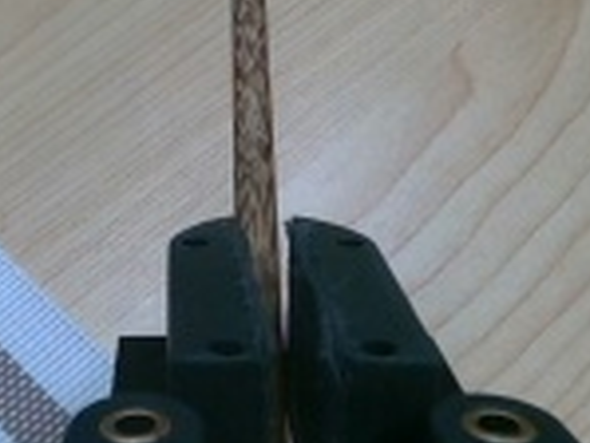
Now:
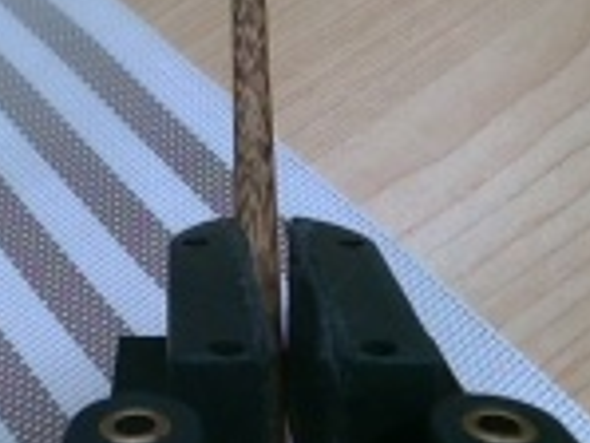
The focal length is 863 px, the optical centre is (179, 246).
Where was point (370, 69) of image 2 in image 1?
[169, 210]
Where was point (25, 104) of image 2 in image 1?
out of view
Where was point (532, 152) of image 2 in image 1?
hidden
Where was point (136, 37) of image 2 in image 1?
out of view
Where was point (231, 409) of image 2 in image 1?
on the gripper
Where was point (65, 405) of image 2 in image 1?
out of view
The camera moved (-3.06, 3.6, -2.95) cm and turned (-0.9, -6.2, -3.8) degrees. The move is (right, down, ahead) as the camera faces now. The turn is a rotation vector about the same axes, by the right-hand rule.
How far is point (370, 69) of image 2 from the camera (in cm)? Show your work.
Match in image 1: (169, 210)
Lens distortion: small
Without the rotation = (169, 210) rotated by (0.9, 6.2, 3.8) degrees = (265, 199)
Disparity in y = 199 − 69 = 130 px
Pixels from centre = 199 − 246 = -47 px
Depth = (focal length × move down − pixels from centre × move ahead) / disparity = (863 × 3.6 − (-47) × (-2.95)) / 130 = (3106.8 − 138.65) / 130 = 2968.15 / 130 = 22.8 cm
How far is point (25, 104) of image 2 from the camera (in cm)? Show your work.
Match in image 1: out of view, so can't triangulate
Estimated depth ≈ 23.1 cm
